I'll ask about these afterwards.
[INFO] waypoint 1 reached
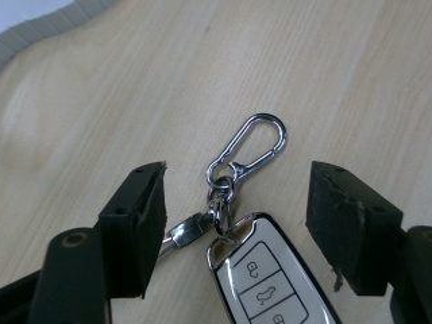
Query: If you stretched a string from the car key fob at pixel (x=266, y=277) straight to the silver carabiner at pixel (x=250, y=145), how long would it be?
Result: My estimate is 6.1 centimeters.
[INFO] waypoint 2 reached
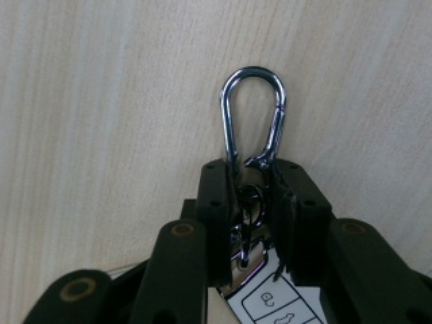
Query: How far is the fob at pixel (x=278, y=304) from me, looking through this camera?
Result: About 8.8 centimeters.
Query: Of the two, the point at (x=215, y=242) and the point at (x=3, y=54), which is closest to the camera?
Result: The point at (x=215, y=242) is closest.
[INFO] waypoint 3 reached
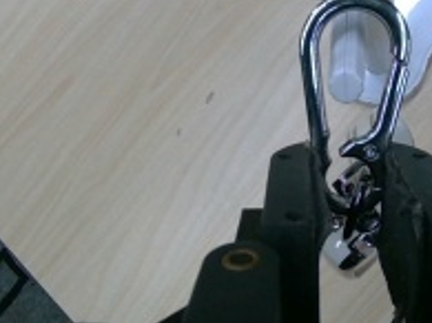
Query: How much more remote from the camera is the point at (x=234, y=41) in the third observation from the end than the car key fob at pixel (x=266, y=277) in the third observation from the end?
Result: Something like 3.8 centimeters.
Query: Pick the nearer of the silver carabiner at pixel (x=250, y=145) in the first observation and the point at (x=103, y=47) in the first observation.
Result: The silver carabiner at pixel (x=250, y=145) in the first observation is closest.
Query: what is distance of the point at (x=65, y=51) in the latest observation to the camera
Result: I'd estimate 38.0 centimeters.
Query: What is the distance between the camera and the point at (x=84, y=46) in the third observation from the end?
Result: 16.8 centimeters.
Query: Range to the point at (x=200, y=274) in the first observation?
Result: It's about 13.7 centimeters away.
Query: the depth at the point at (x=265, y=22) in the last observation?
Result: Looks like 32.4 centimeters.
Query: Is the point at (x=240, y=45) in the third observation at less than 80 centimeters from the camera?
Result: Yes
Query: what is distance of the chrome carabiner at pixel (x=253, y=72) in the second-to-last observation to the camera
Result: The depth is 9.6 centimeters.
